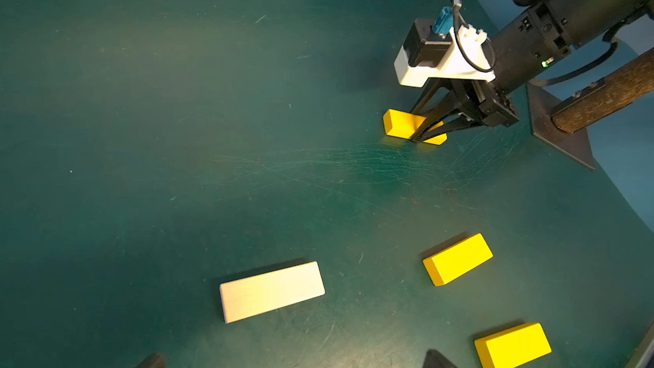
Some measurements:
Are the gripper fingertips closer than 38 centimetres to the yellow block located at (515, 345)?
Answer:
Yes.
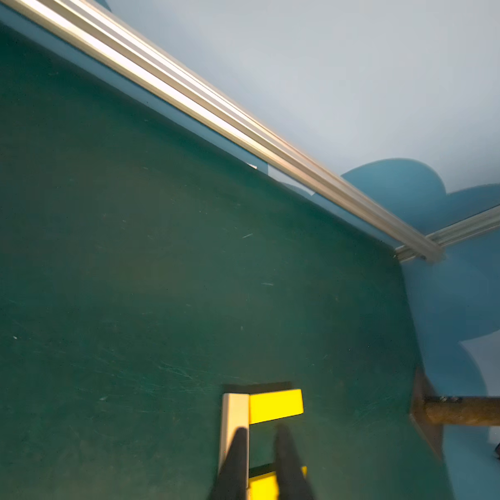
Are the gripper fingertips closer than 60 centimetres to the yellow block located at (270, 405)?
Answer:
Yes.
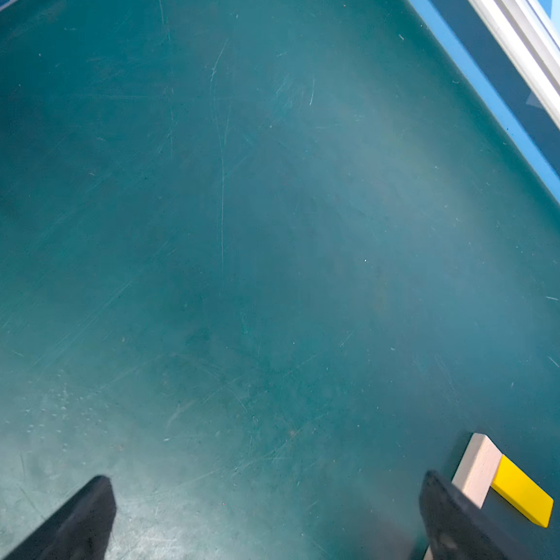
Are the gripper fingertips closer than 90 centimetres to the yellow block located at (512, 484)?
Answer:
Yes.
